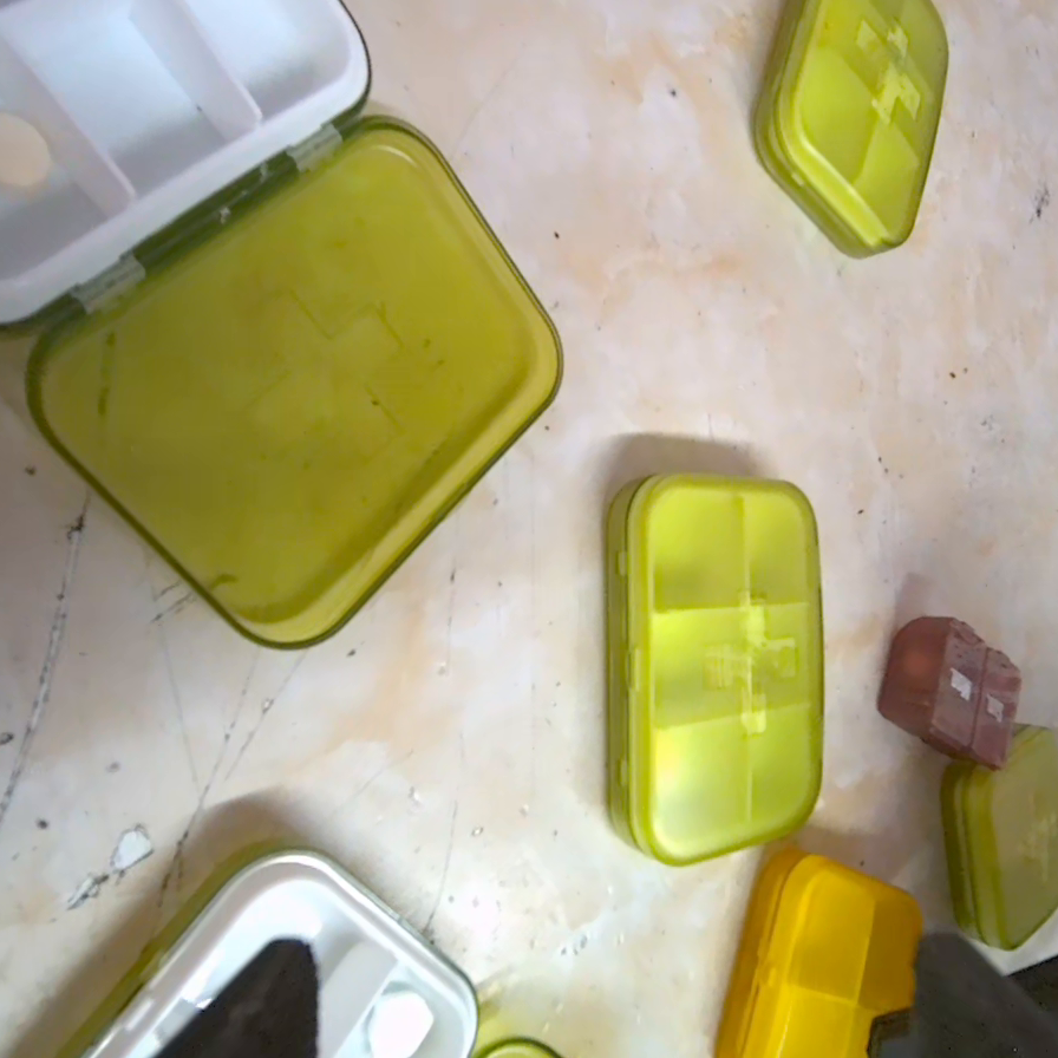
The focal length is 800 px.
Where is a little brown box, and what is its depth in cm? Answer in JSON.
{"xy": [951, 693], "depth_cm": 28.2}
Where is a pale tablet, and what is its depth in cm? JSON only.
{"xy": [10, 154], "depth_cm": 12.9}
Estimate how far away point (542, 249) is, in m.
0.21
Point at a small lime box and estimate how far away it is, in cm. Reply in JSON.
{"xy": [1010, 841], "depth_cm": 31.0}
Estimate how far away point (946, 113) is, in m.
0.34
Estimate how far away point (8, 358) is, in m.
0.14
